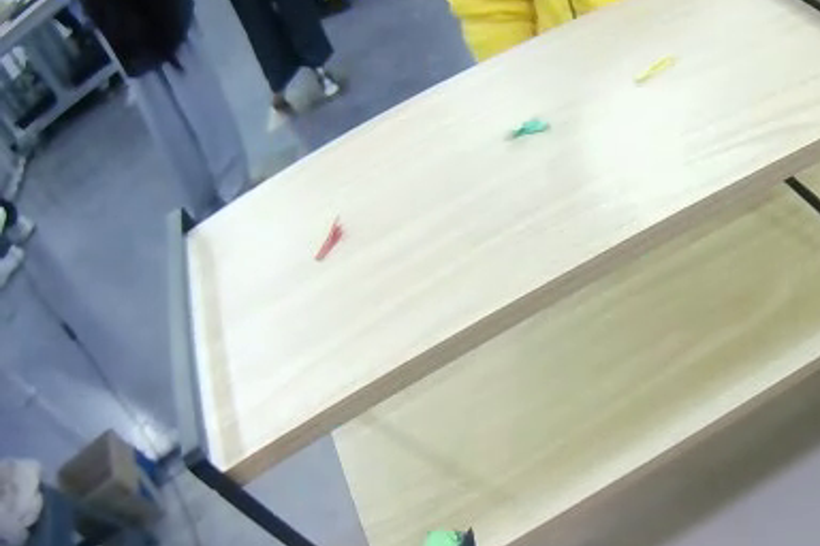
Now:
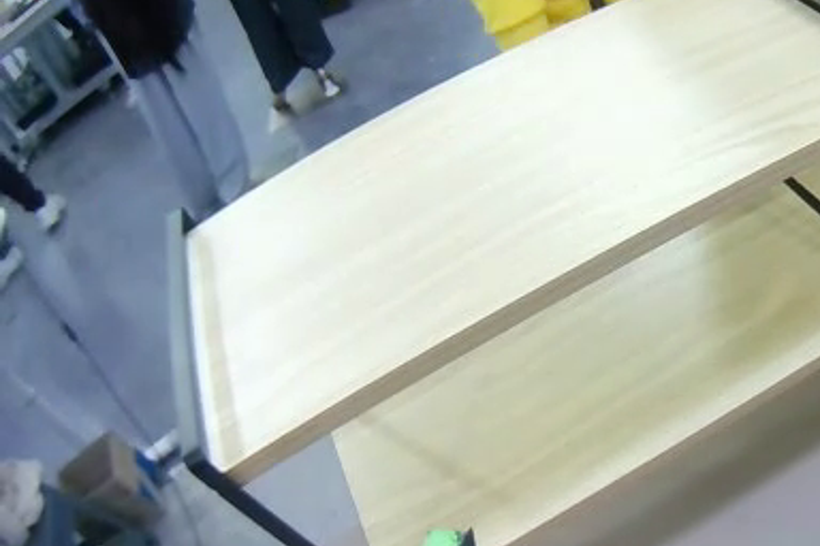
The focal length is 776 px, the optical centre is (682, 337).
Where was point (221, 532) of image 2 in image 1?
[220, 531]
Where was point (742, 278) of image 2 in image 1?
[742, 277]
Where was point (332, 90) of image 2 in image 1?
[331, 89]
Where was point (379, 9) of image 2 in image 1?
[378, 8]
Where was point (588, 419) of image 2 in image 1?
[588, 418]
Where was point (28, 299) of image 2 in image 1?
[27, 298]
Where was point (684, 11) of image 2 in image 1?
[685, 10]
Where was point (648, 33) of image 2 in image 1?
[648, 32]
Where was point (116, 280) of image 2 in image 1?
[116, 279]
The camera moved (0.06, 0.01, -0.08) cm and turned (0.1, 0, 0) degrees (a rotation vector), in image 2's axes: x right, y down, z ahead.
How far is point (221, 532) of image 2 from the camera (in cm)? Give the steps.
Same point in image 1: (220, 531)
Lens distortion: too large to triangulate
Depth: about 171.4 cm
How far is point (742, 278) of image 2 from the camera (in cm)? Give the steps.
Same point in image 1: (742, 277)
Lens distortion: small
Without the rotation = (742, 277) rotated by (-0.1, 0, 0) degrees = (742, 278)
Parallax in x = 742 - 742 = 0 px, too small to triangulate
Depth: about 55.8 cm
